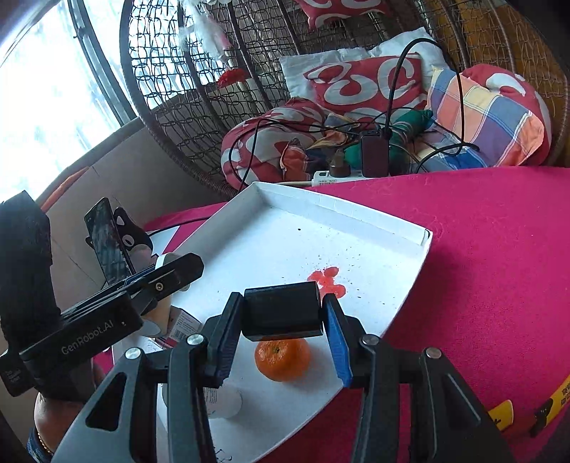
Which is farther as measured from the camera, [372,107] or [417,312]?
[372,107]

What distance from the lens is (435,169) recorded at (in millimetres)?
275

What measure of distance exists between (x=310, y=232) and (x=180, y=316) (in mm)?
171

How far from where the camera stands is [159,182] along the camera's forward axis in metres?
0.56

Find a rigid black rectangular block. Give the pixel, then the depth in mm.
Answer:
(283, 310), 114 mm

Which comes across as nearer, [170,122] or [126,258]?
[126,258]

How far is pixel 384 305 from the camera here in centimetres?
15.9

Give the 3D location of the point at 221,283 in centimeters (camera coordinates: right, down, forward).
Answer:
(-7.4, 5.1, 25.3)

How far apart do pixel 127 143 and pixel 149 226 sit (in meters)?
0.26

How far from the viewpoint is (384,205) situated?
0.777 ft

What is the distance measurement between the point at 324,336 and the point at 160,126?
19.31 inches

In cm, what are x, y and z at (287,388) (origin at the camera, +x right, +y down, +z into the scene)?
(0.4, 11.4, 14.3)

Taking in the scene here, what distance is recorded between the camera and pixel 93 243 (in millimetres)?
282

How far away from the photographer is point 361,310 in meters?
0.17

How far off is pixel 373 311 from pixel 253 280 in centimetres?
13.2

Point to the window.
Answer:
(46,89)

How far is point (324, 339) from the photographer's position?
0.532ft

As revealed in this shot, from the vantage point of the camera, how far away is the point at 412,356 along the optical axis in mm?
69
